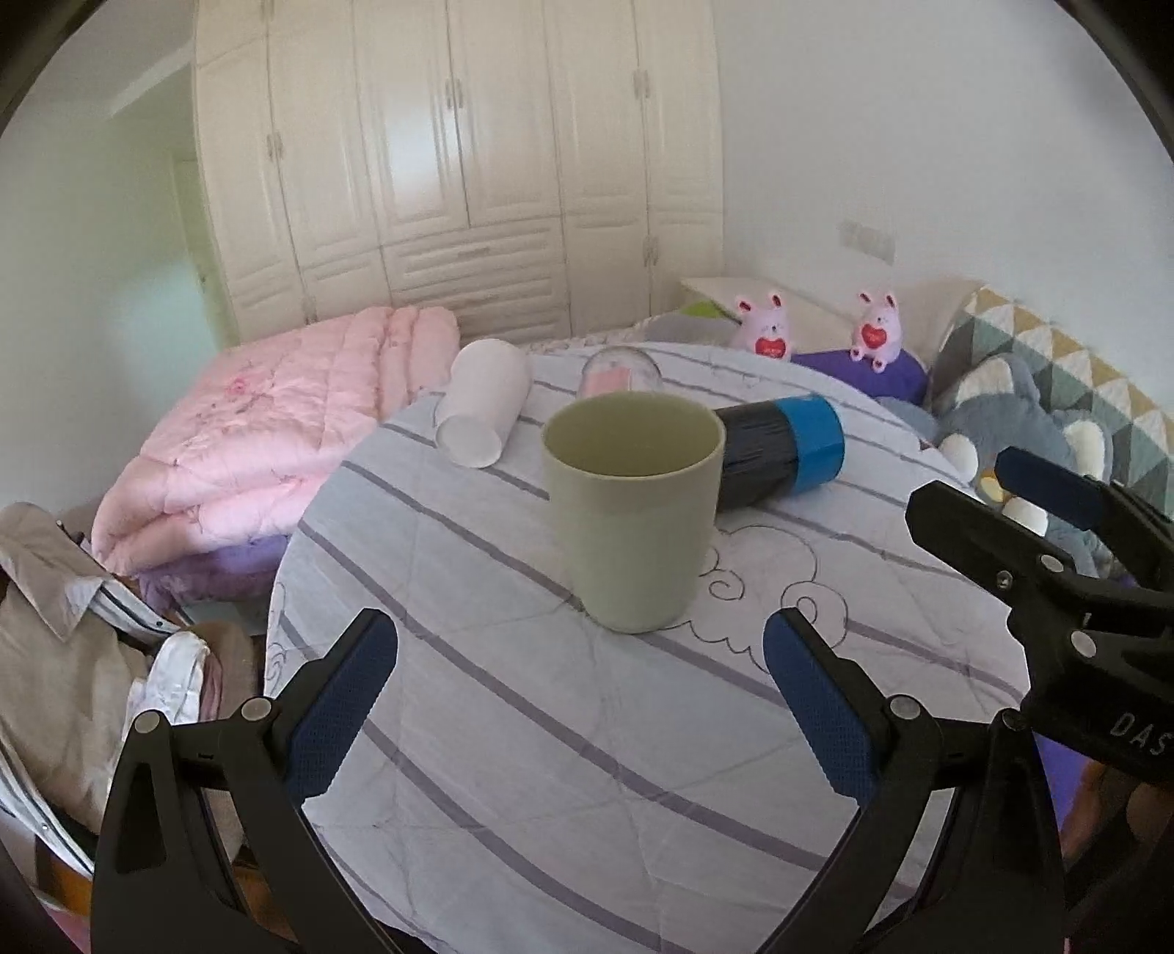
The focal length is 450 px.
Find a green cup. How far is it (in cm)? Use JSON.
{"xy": [632, 514], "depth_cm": 16.9}
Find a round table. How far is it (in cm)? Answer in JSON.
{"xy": [558, 770], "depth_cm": 16.6}
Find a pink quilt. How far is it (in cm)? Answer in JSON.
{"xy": [278, 432], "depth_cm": 74.3}
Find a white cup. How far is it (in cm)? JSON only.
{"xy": [484, 404], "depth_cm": 32.4}
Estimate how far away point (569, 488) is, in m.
0.173
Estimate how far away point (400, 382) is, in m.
0.996
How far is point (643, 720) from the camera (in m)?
0.183
